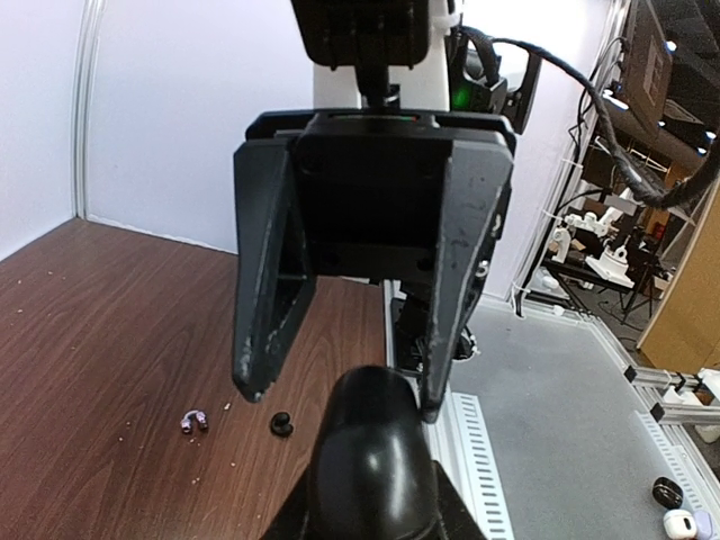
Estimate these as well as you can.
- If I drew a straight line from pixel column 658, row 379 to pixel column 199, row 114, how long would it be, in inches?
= 42.4
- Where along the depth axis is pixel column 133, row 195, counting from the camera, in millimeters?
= 697
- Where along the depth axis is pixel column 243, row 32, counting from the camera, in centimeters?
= 56.5
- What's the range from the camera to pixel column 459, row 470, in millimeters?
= 380
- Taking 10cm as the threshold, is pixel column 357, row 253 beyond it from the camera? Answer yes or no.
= yes
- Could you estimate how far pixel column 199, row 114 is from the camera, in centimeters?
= 63.0
